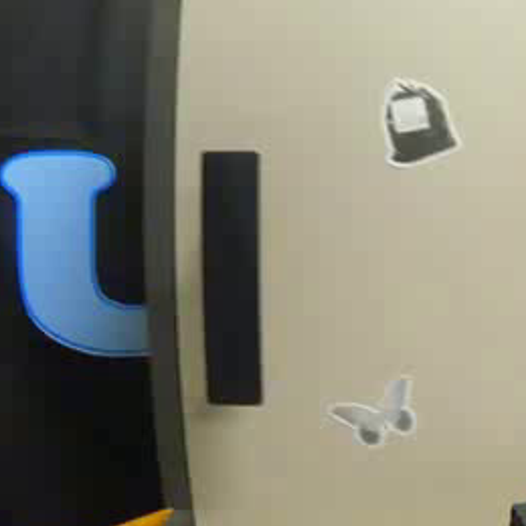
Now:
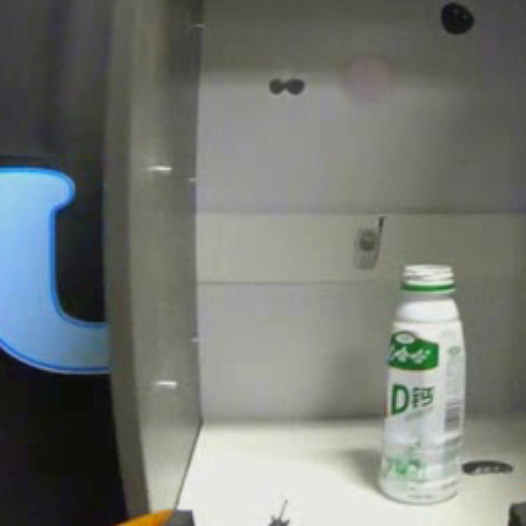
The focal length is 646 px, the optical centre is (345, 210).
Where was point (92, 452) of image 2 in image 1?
[132, 436]
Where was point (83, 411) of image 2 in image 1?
[127, 395]
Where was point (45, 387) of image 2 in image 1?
[88, 370]
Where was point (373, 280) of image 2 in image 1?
hidden
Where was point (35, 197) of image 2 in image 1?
[76, 180]
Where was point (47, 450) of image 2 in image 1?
[88, 434]
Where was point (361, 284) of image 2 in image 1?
hidden
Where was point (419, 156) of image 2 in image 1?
hidden
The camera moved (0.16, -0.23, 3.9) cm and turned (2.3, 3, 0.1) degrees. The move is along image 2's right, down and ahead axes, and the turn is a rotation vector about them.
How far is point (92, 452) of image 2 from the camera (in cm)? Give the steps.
Match in image 1: (132, 436)
Lens distortion: too large to triangulate
Estimated depth ≈ 74.5 cm
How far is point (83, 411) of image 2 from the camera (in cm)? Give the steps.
Match in image 1: (127, 395)
Lens distortion: too large to triangulate
Estimated depth ≈ 74.8 cm
